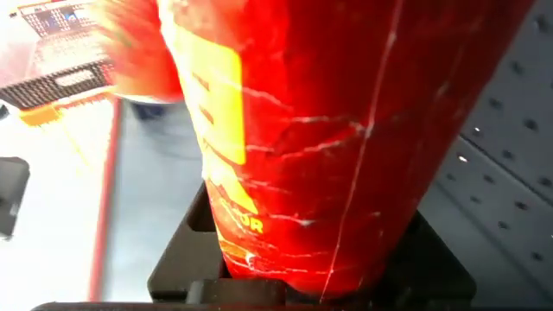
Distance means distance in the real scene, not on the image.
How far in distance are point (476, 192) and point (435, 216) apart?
4.0 cm

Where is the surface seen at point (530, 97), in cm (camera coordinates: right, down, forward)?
(15.1, -3.4, 16.3)

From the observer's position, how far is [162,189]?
0.937ft

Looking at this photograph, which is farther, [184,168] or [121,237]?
[184,168]

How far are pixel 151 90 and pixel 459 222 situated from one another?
255 mm

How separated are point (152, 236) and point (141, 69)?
0.510 feet

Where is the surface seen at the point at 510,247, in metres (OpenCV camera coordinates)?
(0.176, 0.069, 0.207)

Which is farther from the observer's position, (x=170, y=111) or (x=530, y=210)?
(x=170, y=111)

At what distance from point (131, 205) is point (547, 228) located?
1.079 ft

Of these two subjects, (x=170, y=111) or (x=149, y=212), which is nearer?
(x=149, y=212)

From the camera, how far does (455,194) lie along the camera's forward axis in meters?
0.236

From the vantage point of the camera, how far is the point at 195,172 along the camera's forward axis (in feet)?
0.985

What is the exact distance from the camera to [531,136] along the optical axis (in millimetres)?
170

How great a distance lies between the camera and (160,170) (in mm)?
303

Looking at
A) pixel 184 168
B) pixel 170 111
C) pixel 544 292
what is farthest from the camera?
pixel 170 111

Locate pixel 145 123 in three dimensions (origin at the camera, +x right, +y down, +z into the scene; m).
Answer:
(-0.164, -0.040, 0.359)

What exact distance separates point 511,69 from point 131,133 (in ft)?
1.204

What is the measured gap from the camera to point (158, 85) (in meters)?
0.164

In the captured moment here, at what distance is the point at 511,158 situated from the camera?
187 millimetres

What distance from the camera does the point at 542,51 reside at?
15.2 centimetres

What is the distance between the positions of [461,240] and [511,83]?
0.127 m

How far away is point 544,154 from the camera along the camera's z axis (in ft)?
0.552

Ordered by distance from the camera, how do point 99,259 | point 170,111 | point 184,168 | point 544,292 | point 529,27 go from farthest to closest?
point 170,111
point 184,168
point 99,259
point 544,292
point 529,27
